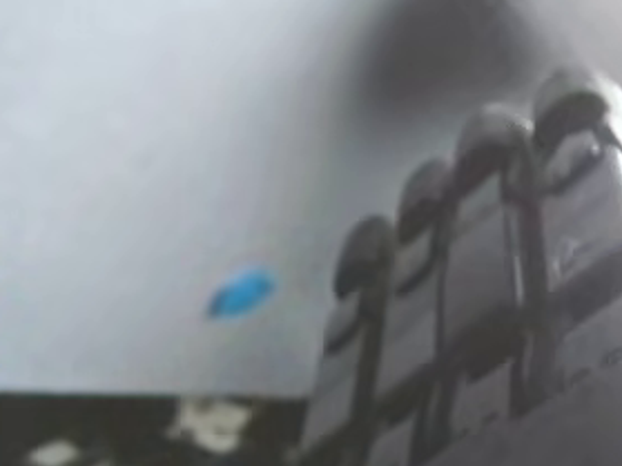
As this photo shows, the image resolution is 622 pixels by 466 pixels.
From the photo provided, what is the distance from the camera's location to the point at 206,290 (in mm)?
548

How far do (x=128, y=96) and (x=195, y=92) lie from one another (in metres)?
0.036

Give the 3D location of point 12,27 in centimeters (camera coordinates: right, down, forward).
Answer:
(-10.5, -7.0, 28.5)

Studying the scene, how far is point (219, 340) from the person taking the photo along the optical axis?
0.646m

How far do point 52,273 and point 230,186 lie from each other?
113 mm

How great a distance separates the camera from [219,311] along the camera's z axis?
1.941 ft

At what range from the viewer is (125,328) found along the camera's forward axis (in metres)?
0.521

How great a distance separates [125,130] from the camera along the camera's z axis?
0.362m

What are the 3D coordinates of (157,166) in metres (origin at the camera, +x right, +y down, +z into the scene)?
(-0.079, -0.033, 0.399)

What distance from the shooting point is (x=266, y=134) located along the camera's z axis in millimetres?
433

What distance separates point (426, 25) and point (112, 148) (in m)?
0.194

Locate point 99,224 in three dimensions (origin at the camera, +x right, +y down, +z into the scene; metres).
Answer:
(-0.111, -0.003, 0.406)

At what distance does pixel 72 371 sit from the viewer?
0.523 m

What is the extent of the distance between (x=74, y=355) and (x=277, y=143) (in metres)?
0.203

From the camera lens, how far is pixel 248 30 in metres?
0.360

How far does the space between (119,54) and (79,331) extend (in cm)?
21.9

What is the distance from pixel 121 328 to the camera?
518 millimetres
